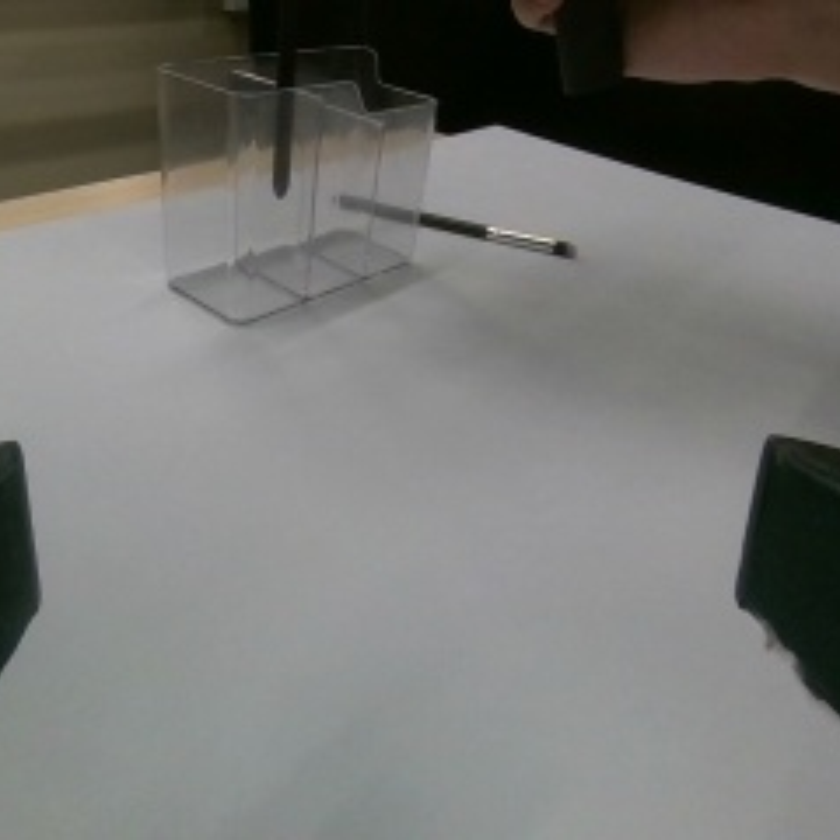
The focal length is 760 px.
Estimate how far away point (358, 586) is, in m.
0.22
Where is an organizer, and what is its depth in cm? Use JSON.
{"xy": [306, 173], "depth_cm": 32.4}
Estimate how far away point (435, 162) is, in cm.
57.0
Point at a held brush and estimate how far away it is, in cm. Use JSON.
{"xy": [281, 120], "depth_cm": 30.3}
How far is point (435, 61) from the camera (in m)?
1.16
